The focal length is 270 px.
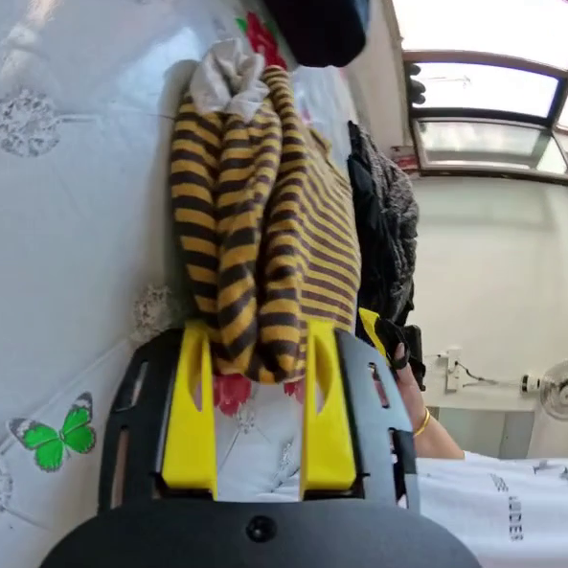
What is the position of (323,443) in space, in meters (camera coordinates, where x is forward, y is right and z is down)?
(0.066, 0.011, 0.044)

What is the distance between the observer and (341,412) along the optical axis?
75 millimetres

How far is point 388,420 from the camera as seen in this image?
74 millimetres

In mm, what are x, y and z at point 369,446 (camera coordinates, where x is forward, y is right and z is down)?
(65, 25, 45)

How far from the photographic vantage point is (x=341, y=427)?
0.232ft

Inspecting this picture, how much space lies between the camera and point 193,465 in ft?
0.189

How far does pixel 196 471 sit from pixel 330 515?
3.6cm

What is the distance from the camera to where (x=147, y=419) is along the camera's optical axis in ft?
0.219

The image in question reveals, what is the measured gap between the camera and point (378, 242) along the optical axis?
0.995m

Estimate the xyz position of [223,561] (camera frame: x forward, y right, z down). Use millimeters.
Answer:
(33, -11, 52)

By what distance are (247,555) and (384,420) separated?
56 millimetres

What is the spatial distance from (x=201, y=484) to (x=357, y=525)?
0.040 m

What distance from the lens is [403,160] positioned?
2505 millimetres

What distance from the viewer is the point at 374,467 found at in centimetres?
5.9

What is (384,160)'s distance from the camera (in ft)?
4.121
